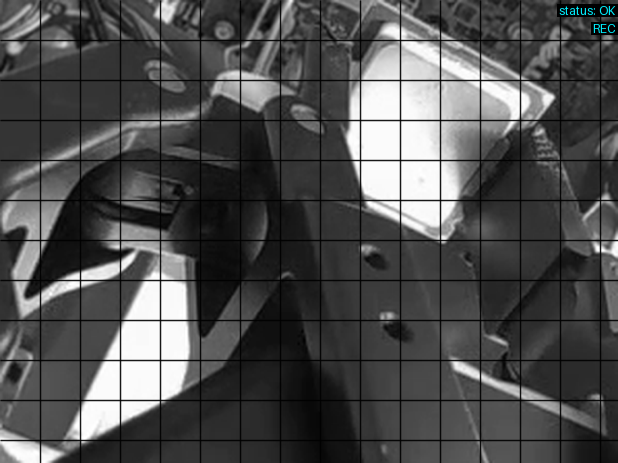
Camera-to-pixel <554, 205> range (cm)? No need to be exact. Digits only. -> 13
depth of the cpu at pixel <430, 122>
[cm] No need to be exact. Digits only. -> 15
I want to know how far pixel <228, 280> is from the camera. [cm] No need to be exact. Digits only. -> 11
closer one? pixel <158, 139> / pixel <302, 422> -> pixel <302, 422>
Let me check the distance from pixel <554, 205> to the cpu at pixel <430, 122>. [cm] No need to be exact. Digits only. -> 3
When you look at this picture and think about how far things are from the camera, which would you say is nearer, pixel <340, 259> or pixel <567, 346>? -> pixel <340, 259>
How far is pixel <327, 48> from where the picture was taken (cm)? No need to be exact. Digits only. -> 14
